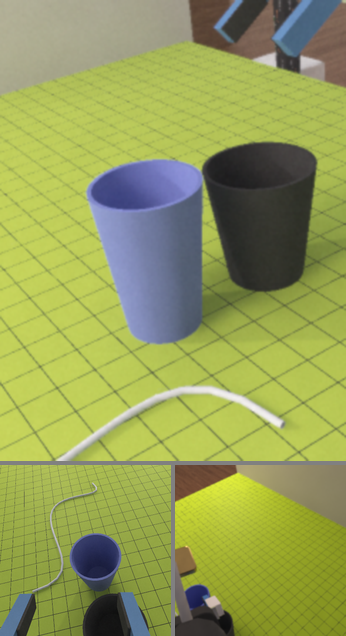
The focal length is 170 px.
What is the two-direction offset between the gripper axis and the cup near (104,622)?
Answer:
Right: 0.04 m; down: 0.14 m
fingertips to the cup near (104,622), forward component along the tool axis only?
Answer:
0.11 m
